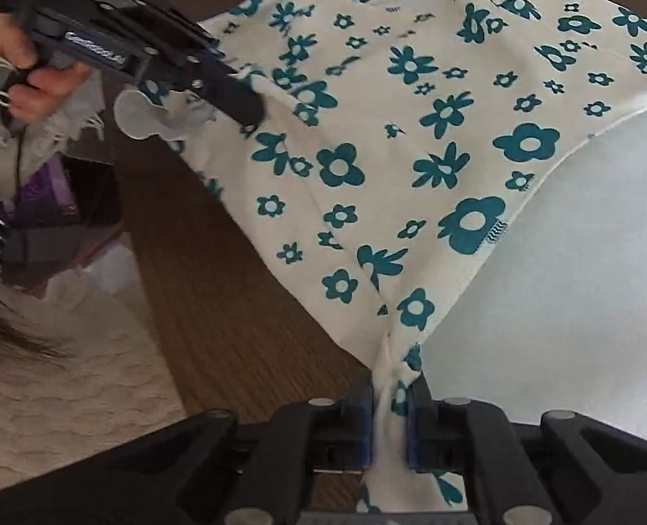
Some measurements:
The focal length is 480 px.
- Between pixel 308,26 and pixel 333,441, what's the distance, in inches?
= 12.9
- How far away does pixel 393,173 sit from the point where this was shot, in inches?
= 9.7
- Check if pixel 561,221 is closer to camera than the dress located at 423,122. (Y/N)
= Y
- distance pixel 306,193 and the dress located at 423,122
I need it in inches.
= 3.1
- Please verify whether the lens is less than 5 in from pixel 306,193. (Y/N)
= N
- closest to cam between pixel 604,182 and pixel 394,12?
= pixel 604,182
- how far away is pixel 333,441 from the camera in this shot
I need it in inches.
= 3.9
- Need depth of pixel 308,26 from the camera. I need it in inches.
= 13.4
